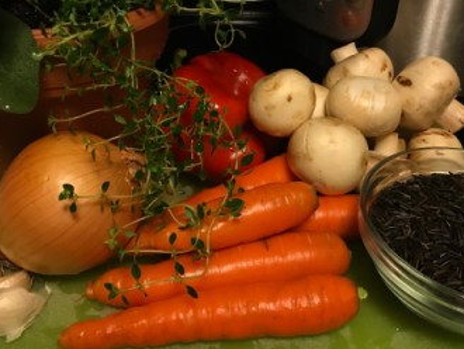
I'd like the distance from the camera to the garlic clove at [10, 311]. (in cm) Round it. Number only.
47
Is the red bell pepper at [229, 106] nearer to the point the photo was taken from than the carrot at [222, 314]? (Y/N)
N
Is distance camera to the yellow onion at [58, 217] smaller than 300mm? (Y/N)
N
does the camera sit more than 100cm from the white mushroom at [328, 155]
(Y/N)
N
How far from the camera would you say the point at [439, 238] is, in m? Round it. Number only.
0.48
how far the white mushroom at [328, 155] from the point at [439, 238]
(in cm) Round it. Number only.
8
